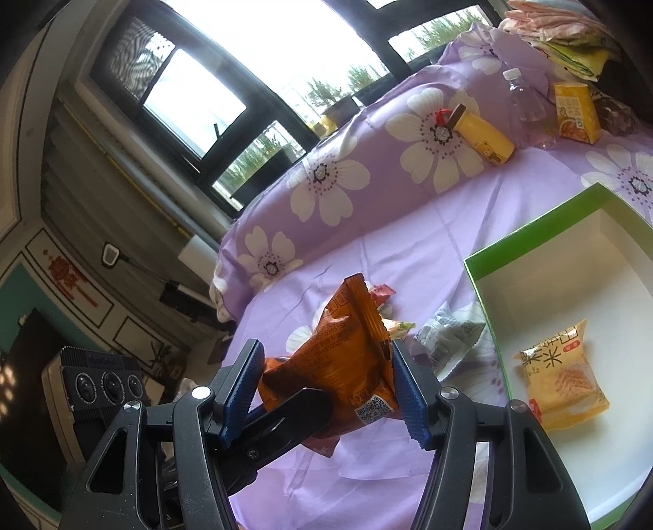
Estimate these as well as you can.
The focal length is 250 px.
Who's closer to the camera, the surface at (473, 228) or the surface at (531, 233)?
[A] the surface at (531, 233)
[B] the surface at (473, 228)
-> A
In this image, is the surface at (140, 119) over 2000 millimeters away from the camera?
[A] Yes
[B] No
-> B
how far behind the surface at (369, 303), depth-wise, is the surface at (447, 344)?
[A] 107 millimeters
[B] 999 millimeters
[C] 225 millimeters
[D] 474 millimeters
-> A
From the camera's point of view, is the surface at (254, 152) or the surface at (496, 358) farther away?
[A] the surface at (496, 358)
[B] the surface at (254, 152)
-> B
